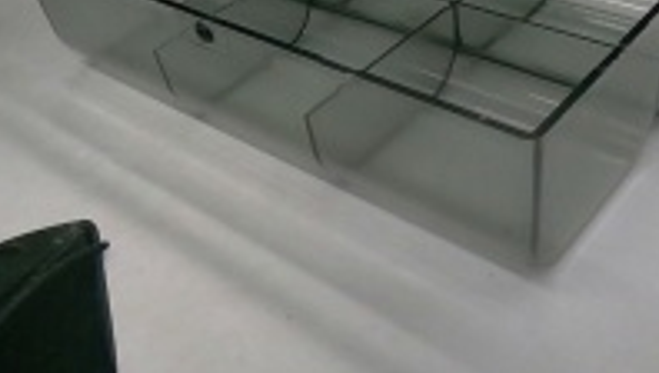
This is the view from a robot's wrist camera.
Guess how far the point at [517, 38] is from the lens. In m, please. about 0.221 meters
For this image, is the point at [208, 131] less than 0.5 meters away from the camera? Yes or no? yes
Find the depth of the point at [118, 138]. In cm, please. about 22.5 centimeters
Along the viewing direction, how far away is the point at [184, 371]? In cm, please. about 15.6 centimeters
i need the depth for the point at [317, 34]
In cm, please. about 23.7 centimeters
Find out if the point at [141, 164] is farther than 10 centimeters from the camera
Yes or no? yes
